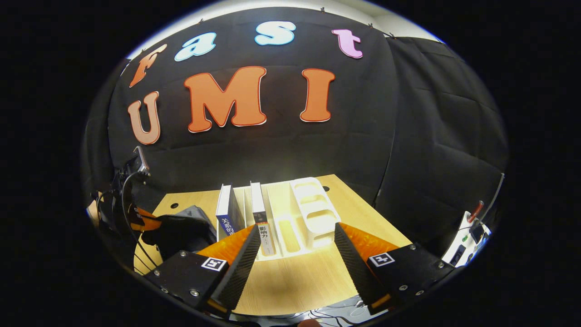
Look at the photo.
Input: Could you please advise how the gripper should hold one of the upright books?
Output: Gently, by its spine or covers.
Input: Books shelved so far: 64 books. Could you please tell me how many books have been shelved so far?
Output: So far, 64 books have been shelved.
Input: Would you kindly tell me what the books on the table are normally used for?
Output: They are normally used for reading.
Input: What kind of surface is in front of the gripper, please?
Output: A light wooden tabletop.
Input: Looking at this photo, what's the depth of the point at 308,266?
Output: About 36.2 centimetres
